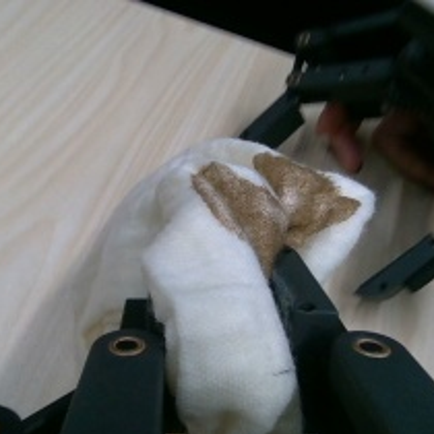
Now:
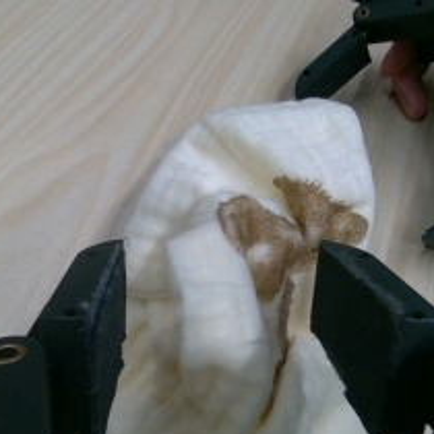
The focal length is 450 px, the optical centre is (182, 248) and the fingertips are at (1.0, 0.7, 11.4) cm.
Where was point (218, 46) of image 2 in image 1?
[164, 104]
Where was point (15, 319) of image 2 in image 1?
out of view
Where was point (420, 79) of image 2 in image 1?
[354, 134]
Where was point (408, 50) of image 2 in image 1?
[341, 109]
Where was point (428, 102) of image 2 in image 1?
[363, 155]
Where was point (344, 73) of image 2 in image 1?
[278, 135]
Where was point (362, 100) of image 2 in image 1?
[303, 153]
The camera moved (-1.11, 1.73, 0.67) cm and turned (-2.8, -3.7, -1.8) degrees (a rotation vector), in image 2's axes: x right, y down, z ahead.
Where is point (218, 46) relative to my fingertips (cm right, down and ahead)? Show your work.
In image 1: (164, 104)
Lens distortion: small
Corrected for the turn = (164, 104) rotated by (2.8, 3.7, 1.8) degrees = (198, 79)
Disparity in y = 79 - 46 = 33 px
Pixels from centre = 79 - 248 = -169 px
Depth = (focal length * move down - pixels from centre * move ahead) / disparity = (450 * 1.73 - (-169) * 0.67) / 33 = (778.5 - (-113.23)) / 33 = 891.73 / 33 = 27.0 cm
Right of the camera = (x - centre x) * depth / focal length = (218 - 182) * 27.0 / 450 = 2.2 cm
Down from the camera = (y - centre y) * depth / focal length = (46 - 248) * 27.0 / 450 = -12.1 cm
Offset = (right, down, depth) - fingertips = (2.2, -12.1, 27.0) - (1.0, 0.7, 11.4) = (1.2, -12.8, 15.6) cm
If I closed now, would that point be between the fingertips? no
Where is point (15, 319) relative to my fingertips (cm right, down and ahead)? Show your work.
In image 1: out of view, so can't triangulate
Estimated depth ~ 15.8 cm
Right of the camera = (x - centre x) * depth / focal length = (15 - 182) * 15.8 / 450 = -5.9 cm
Down from the camera = (y - centre y) * depth / focal length = (319 - 248) * 15.8 / 450 = 2.5 cm
Offset = (right, down, depth) - fingertips = (-5.9, 2.5, 15.8) - (1.0, 0.7, 11.4) = (-6.9, 1.8, 4.4) cm
If I closed now, would that point be between the fingertips? no
